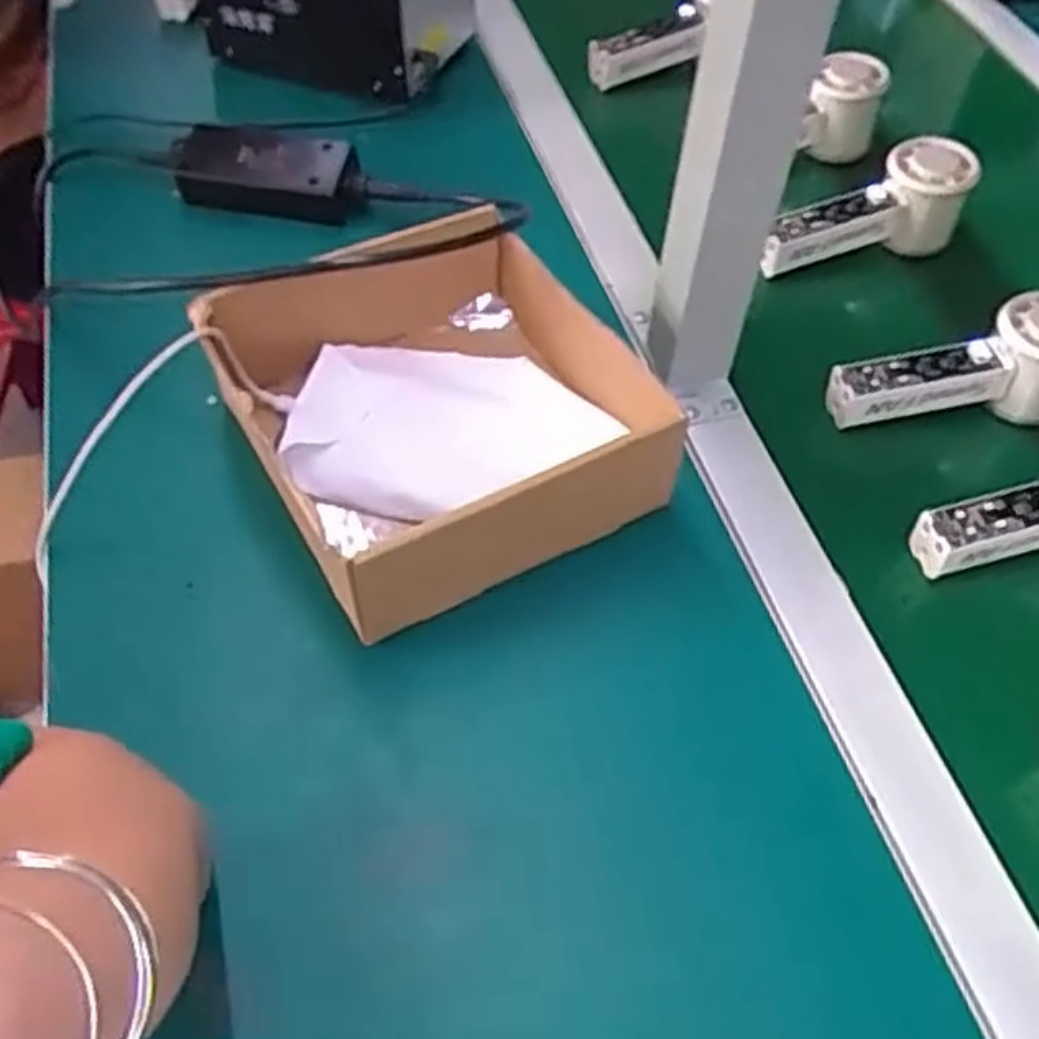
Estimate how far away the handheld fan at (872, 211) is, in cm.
66.3
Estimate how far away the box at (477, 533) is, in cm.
51.5
